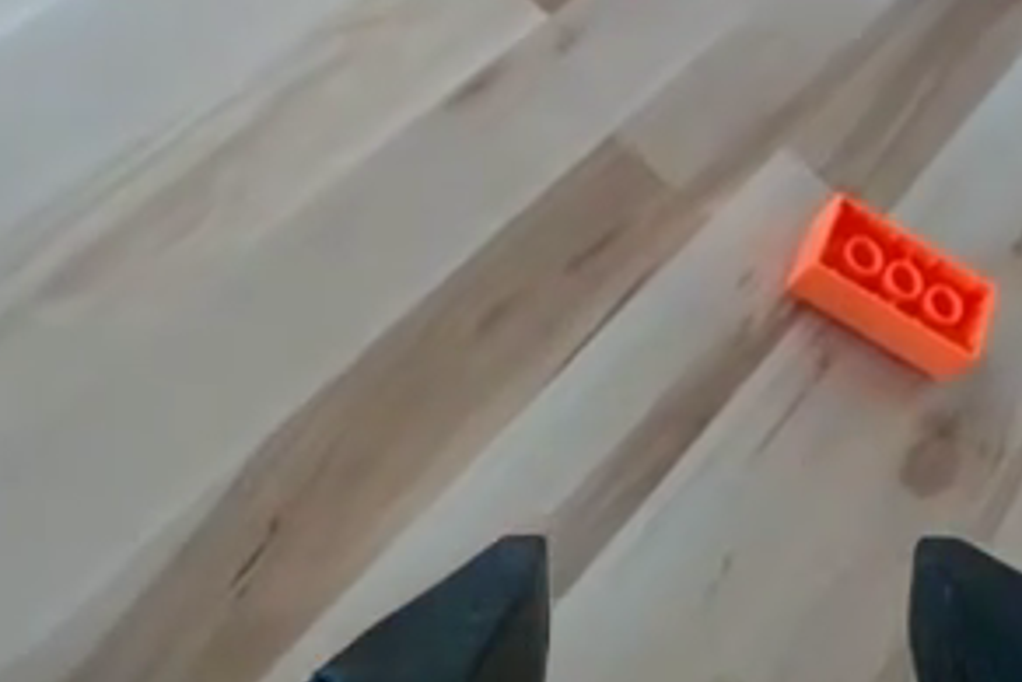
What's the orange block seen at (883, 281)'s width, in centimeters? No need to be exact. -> 4 centimeters.
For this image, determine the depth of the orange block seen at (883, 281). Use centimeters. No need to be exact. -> 37 centimeters.
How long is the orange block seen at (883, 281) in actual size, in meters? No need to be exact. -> 0.07 meters.
